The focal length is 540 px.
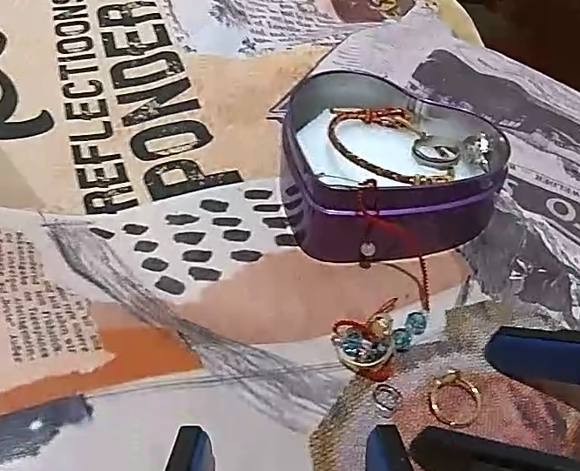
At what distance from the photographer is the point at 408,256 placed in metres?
0.209

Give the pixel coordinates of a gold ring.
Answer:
[452,396]

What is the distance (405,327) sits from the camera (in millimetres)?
188

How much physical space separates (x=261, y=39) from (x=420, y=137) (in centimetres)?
15.5

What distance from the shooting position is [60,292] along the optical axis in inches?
6.46

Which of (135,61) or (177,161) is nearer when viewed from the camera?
(177,161)

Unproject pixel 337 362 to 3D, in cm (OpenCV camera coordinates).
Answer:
(1.6, 4.2, 17.2)

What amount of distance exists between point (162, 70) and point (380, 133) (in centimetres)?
13.4

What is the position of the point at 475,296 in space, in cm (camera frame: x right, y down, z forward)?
(7.4, 2.3, 20.3)

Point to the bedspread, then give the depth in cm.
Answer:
(30, 235), 18.2 cm

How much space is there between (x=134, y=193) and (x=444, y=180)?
0.429 feet

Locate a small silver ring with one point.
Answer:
(387, 396)

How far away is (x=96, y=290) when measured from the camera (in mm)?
172

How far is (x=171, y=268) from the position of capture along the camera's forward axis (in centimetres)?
19.7

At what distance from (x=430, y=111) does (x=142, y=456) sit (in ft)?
0.647

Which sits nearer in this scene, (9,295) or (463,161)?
(9,295)

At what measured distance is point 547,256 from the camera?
220 millimetres

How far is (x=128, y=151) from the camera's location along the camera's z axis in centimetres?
25.1

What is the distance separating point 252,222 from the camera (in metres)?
0.219

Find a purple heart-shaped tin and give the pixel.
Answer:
(391, 222)

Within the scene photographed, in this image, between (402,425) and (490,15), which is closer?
(402,425)
